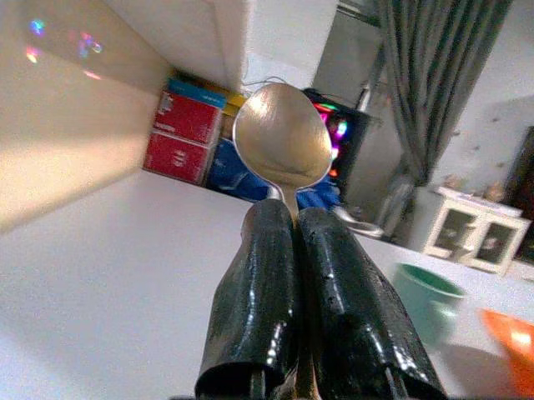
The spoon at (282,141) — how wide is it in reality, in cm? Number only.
4.3
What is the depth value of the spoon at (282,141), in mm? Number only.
131
